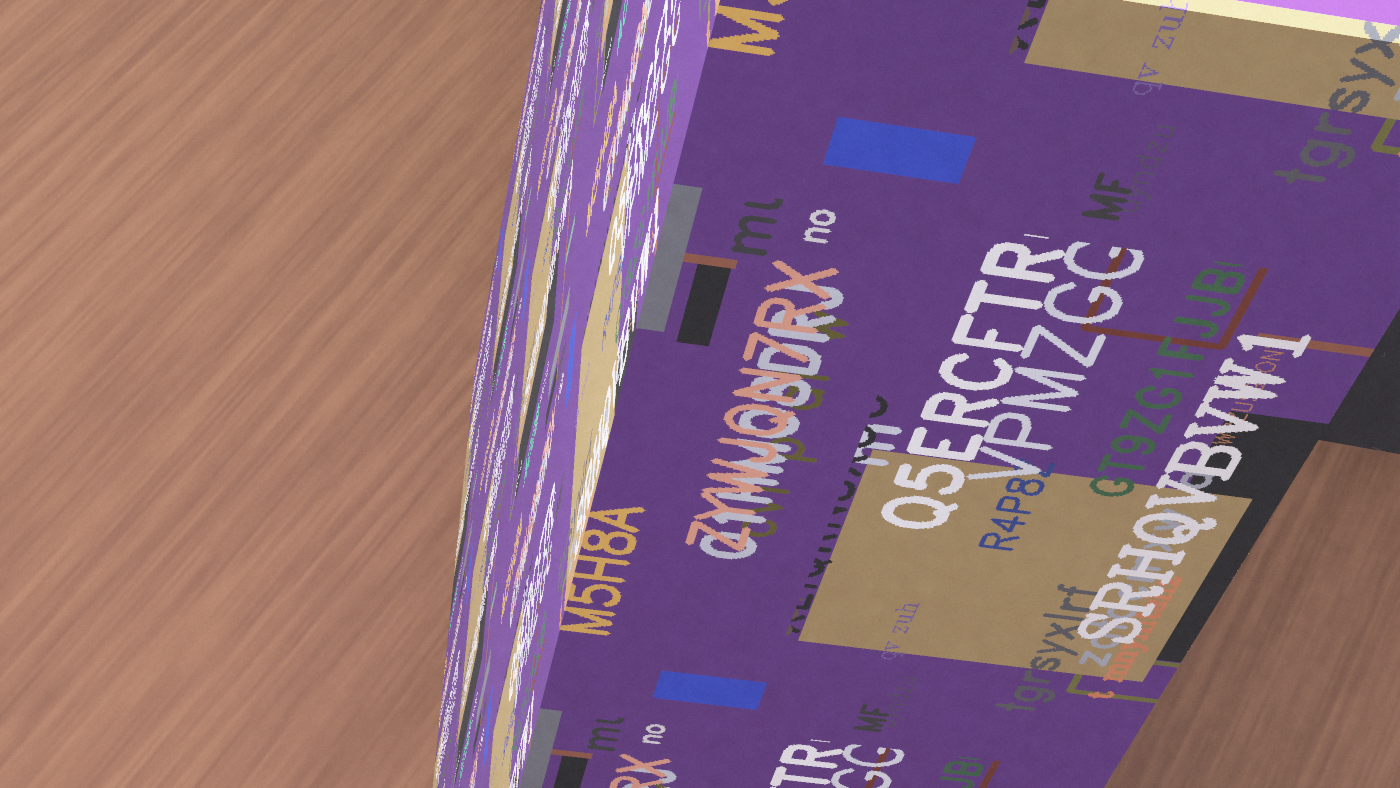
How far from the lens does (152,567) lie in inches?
18.13

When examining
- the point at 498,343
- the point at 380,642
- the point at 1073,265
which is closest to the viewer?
the point at 1073,265

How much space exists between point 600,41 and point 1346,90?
11.6 cm

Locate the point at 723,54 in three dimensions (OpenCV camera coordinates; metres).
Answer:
(0.002, -0.023, 0.169)

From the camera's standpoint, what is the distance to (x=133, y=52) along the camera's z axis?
54.0cm

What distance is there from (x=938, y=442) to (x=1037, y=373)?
1.1cm

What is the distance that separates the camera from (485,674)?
0.33m

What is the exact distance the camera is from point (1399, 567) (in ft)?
1.69

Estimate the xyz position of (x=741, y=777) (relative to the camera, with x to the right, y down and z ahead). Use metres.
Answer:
(0.004, 0.037, 0.243)

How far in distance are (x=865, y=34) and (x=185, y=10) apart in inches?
16.07

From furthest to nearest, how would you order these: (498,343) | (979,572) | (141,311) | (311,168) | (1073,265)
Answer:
(311,168) → (141,311) → (498,343) → (979,572) → (1073,265)

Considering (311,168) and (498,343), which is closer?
(498,343)

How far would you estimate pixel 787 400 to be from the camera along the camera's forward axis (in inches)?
7.79

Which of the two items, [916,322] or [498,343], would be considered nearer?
[916,322]

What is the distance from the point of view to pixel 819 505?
209mm

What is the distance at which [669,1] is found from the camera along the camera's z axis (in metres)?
0.20

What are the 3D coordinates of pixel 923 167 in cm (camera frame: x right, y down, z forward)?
(1.6, -1.6, 17.7)

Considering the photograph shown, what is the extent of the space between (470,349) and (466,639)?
0.411 feet

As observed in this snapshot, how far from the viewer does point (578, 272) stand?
0.26 metres

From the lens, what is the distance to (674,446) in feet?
0.67

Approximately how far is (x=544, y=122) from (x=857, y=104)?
19.4 centimetres

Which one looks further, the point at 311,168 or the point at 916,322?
the point at 311,168

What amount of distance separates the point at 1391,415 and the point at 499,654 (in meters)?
0.28
